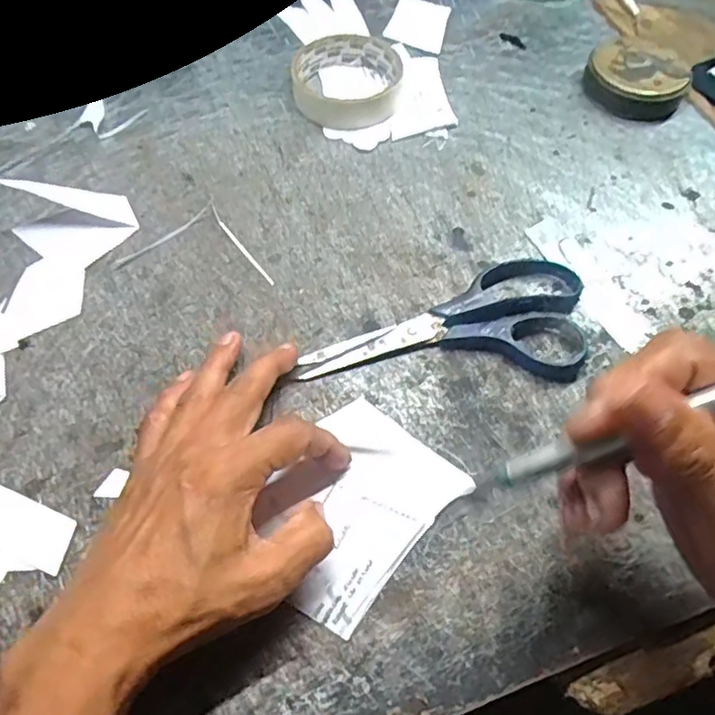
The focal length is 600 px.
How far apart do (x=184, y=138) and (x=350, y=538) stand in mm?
307

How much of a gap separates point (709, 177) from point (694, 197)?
0.082 feet

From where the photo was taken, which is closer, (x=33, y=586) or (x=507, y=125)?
(x=33, y=586)

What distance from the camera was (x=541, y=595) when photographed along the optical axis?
278 millimetres

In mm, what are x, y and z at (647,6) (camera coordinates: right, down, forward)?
(282, -340, 586)

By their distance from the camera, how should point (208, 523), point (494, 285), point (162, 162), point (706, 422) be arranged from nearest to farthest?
point (706, 422)
point (208, 523)
point (494, 285)
point (162, 162)

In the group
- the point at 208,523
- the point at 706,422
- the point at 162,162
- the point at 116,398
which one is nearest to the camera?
the point at 706,422

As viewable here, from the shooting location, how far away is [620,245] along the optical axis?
398 millimetres

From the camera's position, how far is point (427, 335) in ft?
1.15

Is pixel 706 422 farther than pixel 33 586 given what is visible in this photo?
No

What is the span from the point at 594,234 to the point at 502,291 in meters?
0.08

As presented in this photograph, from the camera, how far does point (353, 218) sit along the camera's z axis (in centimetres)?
40.1

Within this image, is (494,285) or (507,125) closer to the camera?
(494,285)

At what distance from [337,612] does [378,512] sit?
50 mm

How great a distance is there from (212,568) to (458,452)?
0.14m

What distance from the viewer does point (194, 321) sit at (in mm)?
354

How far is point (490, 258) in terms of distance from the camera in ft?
1.27

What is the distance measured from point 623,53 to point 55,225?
438 mm

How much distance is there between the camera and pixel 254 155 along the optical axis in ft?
1.40

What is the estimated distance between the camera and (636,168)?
1.426ft

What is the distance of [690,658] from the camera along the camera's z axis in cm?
27.4

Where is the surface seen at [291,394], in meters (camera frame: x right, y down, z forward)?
(-0.036, 0.020, 0.332)

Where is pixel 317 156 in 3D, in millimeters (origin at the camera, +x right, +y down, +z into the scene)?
(-29, -143, 430)
